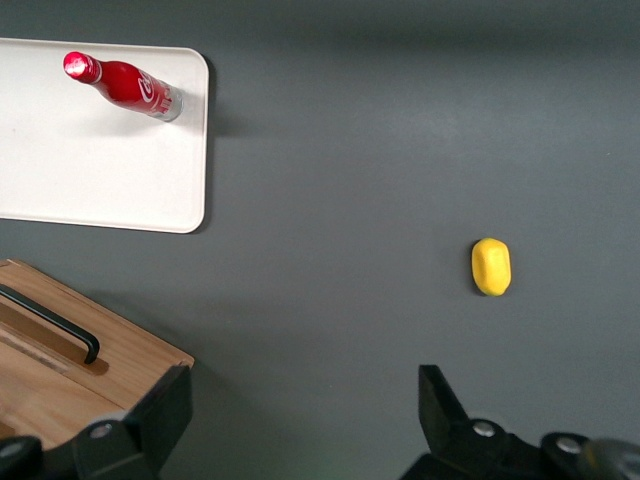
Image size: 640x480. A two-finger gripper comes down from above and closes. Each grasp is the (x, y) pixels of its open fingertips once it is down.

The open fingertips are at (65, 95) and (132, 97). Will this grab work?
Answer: No

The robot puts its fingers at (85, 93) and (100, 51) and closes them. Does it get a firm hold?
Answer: Yes

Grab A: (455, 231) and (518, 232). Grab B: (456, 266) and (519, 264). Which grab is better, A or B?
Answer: B

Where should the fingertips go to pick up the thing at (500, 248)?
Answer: [[464, 268], [511, 262]]

